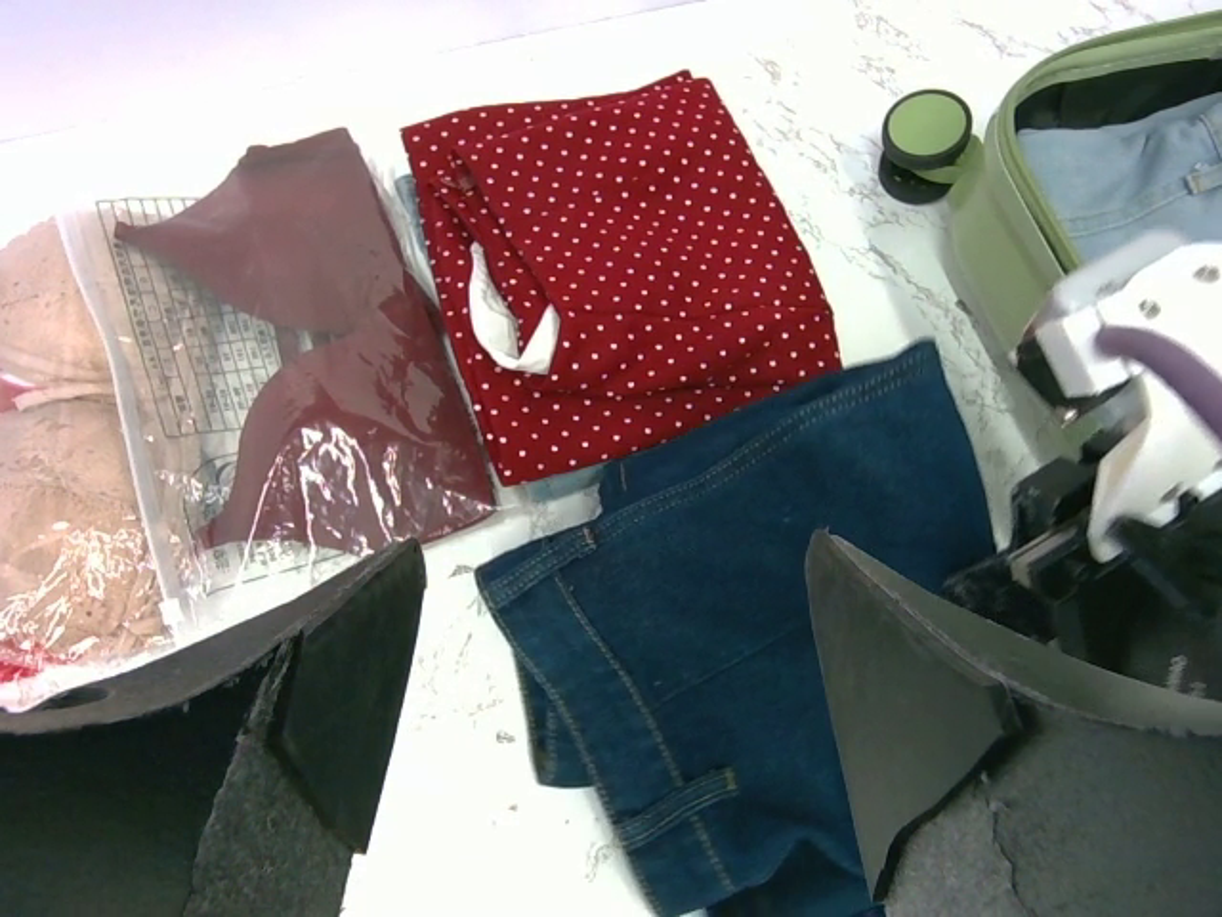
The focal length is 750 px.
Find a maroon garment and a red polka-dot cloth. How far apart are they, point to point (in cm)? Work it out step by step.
Maroon garment: pixel (358, 449), depth: about 40.9 cm
Red polka-dot cloth: pixel (625, 211), depth: about 44.2 cm
Difference in the image plane: about 20.4 cm
Depth difference = 44.2 - 40.9 = 3.3 cm
Distance = sqrt(difference in the image plane^2 + depth difference^2) = sqrt(20.4^2 + 3.3^2) = 20.7 cm
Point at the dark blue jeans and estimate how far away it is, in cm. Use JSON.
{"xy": [655, 621], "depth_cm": 36.6}
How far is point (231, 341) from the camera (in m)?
0.439
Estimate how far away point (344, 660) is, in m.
0.106
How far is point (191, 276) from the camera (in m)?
0.444
